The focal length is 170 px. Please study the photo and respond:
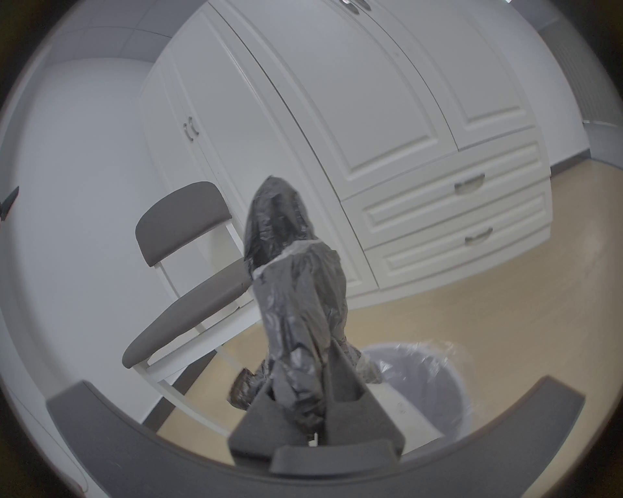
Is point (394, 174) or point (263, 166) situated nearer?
point (394, 174)

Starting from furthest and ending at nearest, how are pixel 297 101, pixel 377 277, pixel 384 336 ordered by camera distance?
pixel 377 277 > pixel 384 336 > pixel 297 101

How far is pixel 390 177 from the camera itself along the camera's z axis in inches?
17.45

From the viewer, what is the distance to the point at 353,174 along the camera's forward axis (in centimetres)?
47.4

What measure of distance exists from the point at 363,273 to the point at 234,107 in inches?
30.88

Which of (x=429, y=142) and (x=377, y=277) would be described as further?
(x=377, y=277)

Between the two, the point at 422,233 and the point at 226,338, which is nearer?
the point at 226,338

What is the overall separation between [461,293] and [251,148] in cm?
89.8

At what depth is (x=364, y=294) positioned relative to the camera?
0.654 meters

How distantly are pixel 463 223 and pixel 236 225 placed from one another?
84.8 centimetres

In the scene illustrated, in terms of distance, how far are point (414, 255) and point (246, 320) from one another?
0.538 meters

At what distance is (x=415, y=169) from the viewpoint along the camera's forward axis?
0.408 m

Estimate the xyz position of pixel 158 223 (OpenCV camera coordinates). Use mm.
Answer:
(-573, -95, 489)

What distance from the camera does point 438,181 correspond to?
39.7cm

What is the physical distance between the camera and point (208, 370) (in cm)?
75.0

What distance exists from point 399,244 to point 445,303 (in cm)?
26.7

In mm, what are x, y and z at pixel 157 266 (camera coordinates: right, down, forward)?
(-588, 65, 501)

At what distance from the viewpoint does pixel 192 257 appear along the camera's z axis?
3.196 feet

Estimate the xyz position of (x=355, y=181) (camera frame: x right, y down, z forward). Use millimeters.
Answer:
(133, -204, 480)

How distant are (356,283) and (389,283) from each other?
0.419 ft

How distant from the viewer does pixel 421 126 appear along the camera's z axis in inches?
13.89

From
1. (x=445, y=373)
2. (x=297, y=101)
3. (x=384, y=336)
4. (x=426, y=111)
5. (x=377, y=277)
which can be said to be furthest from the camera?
(x=377, y=277)

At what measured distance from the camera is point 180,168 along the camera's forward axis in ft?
2.130
